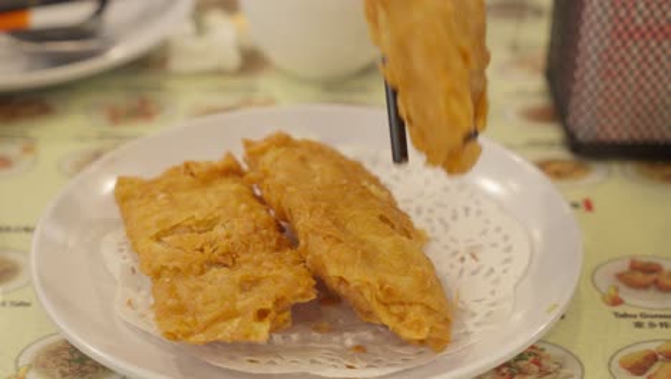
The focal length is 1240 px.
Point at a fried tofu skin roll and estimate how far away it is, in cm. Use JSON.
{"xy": [354, 234], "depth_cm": 45.8}
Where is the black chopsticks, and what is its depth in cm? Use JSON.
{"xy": [396, 127], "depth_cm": 43.2}
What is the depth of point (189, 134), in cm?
56.6
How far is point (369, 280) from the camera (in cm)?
43.2
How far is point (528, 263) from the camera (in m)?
0.48
